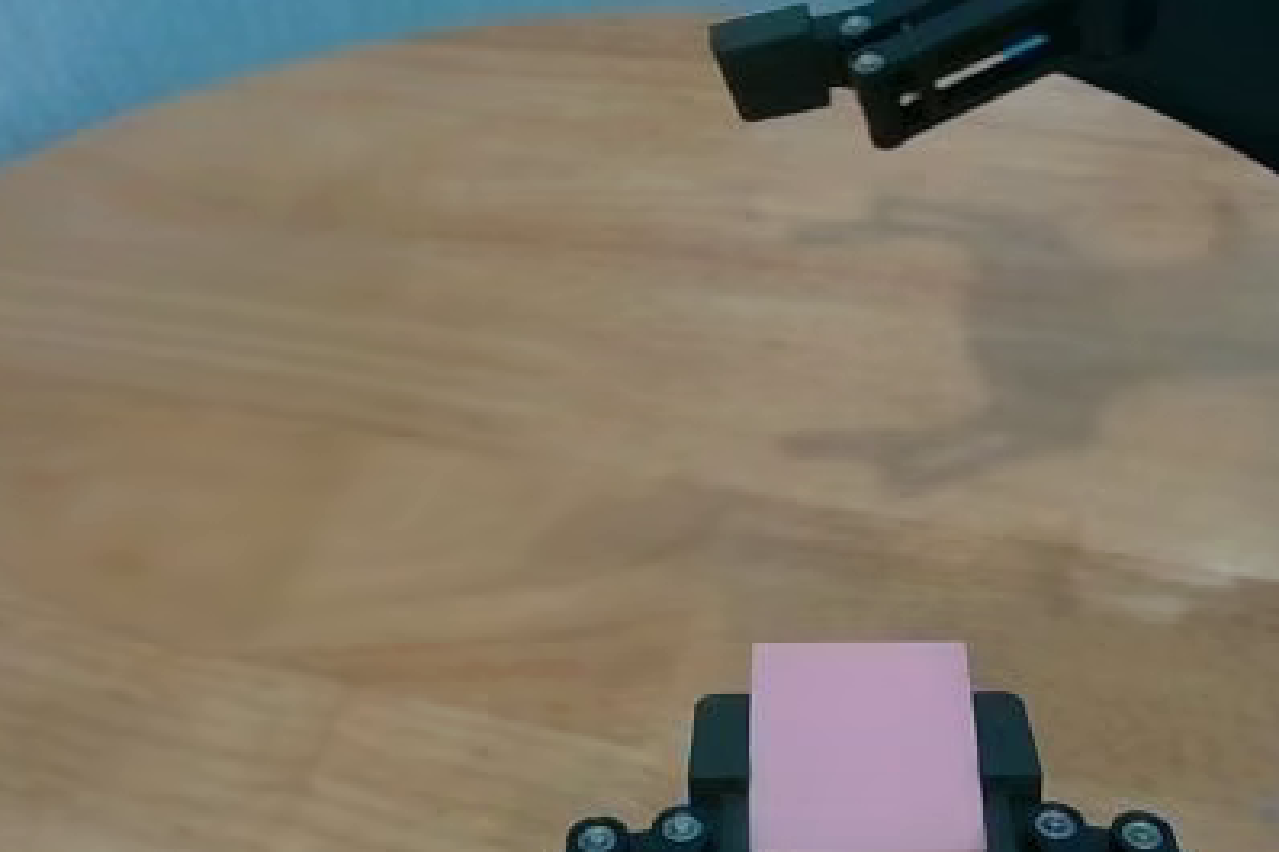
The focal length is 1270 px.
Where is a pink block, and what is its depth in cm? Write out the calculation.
Pixel: (866, 786)
Edges: (750, 787), (978, 787)
Span in pixels = 978 - 750 = 228 px
Actual span ≈ 2.9 cm
Depth = focal length × actual span / span in pixels = 1270 × 2.9 / 228 = 16.2 cm
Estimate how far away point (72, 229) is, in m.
0.43
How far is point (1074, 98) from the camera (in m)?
0.45
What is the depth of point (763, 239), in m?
0.41
